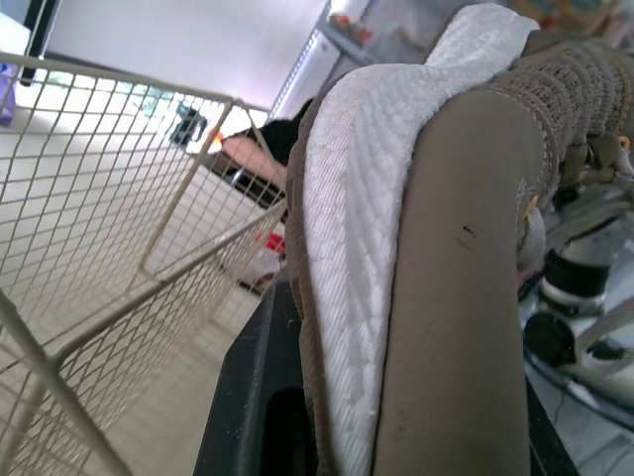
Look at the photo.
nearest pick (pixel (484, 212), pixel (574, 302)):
Pixel (484, 212)
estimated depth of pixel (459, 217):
6.4 cm
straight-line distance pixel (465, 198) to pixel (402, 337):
2.6 cm
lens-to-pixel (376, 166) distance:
6.8 cm
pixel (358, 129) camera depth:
6.9 cm
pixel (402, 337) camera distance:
5.8 cm
